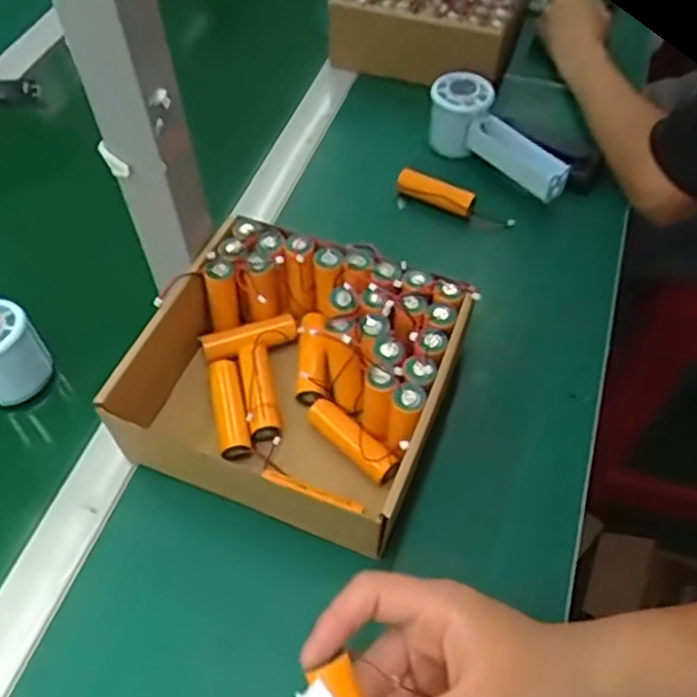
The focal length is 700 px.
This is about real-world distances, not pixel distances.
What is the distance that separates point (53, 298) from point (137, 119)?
0.505m

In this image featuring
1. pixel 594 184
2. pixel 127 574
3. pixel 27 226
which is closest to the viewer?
pixel 127 574

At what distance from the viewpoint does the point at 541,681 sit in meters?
0.346

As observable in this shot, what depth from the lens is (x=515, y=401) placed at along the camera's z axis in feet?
1.861

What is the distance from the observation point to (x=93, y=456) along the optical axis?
1.555 ft

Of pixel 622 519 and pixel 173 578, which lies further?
pixel 622 519

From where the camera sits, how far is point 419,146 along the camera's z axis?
69.5 centimetres

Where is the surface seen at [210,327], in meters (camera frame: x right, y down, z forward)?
(-0.103, -0.016, 0.523)

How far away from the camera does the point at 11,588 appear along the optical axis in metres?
0.446

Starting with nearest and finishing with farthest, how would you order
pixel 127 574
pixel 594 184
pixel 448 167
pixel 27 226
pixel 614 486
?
pixel 127 574 < pixel 594 184 < pixel 448 167 < pixel 27 226 < pixel 614 486

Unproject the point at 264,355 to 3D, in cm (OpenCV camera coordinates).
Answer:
(-6.2, 0.5, 51.5)

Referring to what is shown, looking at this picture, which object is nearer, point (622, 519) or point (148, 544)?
point (148, 544)

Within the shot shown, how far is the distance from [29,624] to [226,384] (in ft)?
0.646

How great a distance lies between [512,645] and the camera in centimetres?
35.2

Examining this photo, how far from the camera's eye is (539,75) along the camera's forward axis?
0.773 m

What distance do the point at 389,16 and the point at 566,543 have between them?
0.548 meters

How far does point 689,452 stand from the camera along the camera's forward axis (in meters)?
1.369

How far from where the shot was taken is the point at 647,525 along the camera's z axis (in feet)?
3.730

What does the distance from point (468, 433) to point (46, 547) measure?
0.330 meters

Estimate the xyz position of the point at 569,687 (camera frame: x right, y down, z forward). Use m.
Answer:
(0.111, 0.170, 0.352)

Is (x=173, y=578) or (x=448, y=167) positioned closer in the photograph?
(x=173, y=578)

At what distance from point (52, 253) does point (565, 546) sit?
634 mm

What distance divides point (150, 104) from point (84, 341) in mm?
543
